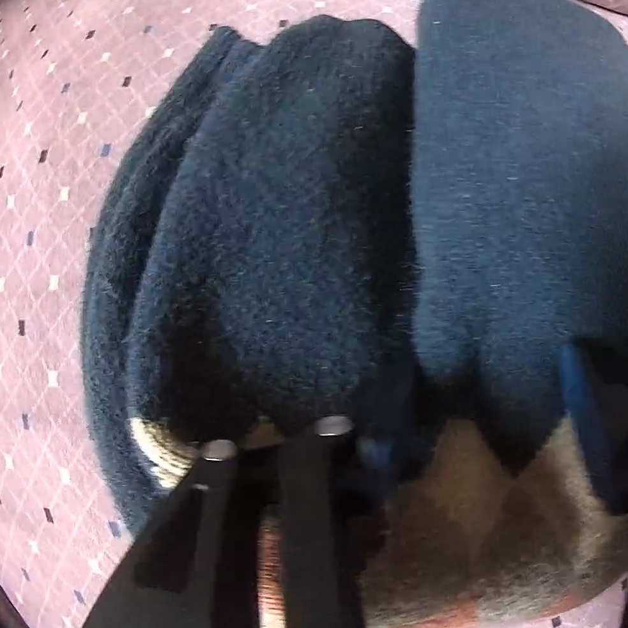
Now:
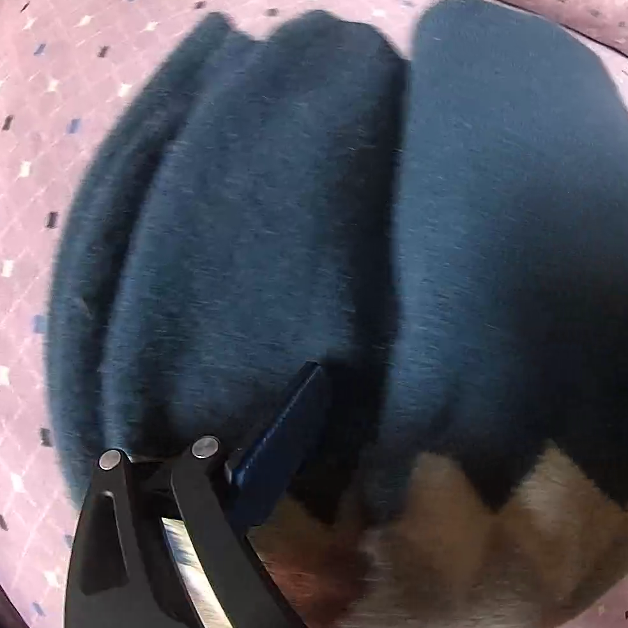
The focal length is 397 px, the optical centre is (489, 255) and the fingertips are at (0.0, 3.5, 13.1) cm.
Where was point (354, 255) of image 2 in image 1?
[369, 227]
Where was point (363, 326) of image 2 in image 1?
[377, 292]
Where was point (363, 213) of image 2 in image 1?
[375, 186]
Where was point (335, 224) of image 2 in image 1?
[347, 197]
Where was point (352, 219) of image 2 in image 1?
[365, 192]
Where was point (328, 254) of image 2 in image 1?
[341, 225]
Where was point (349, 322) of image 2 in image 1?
[365, 289]
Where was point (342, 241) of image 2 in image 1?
[355, 213]
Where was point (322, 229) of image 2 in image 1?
[335, 202]
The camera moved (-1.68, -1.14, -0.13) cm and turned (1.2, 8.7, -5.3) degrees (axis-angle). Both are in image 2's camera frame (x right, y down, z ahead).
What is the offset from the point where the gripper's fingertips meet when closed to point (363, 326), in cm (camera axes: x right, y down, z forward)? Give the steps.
Match in image 1: (377, 292)
Lens distortion: small
With the camera's turn undone = (377, 292) rotated by (-1.2, -8.7, 5.3) degrees = (305, 289)
Disparity in x = 305 - 363 = -58 px
Pixels from centre = 305 - 489 = -184 px
Depth = (focal length × move right - pixels from centre × move ahead) / disparity = (397 × (-1.68) - (-184) × (-0.13)) / (-58) = (-666.96 - 23.92) / (-58) = -690.88 / (-58) = 11.9 cm
Right of the camera = (x - centre x) × depth / focal length = (363 - 489) × 11.9 / 397 = -3.8 cm
Down from the camera = (y - centre y) × depth / focal length = (326 - 255) × 11.9 / 397 = 2.1 cm
Offset = (right, down, depth) - fingertips = (-3.8, 2.1, 11.9) - (0.0, 3.5, 13.1) = (-3.8, -1.4, -1.2) cm
If I closed now, would that point be between the fingertips? maybe
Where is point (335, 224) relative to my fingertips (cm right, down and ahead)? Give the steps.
Match in image 1: (347, 197)
Lens distortion: small
With the camera's turn undone = (347, 197) rotated by (-1.2, -8.7, 5.3) degrees = (281, 185)
Disparity in x = 281 - 335 = -54 px
Pixels from centre = 281 - 489 = -208 px
Depth = (focal length × move right - pixels from centre × move ahead) / disparity = (397 × (-1.68) - (-208) × (-0.13)) / (-54) = (-666.96 - 27.04) / (-54) = -694 / (-54) = 12.9 cm
Right of the camera ≈ -5.3 cm
Down from the camera ≈ -1.1 cm
Offset = (right, down, depth) - fingertips = (-5.3, -1.1, 12.9) - (0.0, 3.5, 13.1) = (-5.3, -4.6, -0.2) cm
If I closed now, would that point be between the fingertips? no
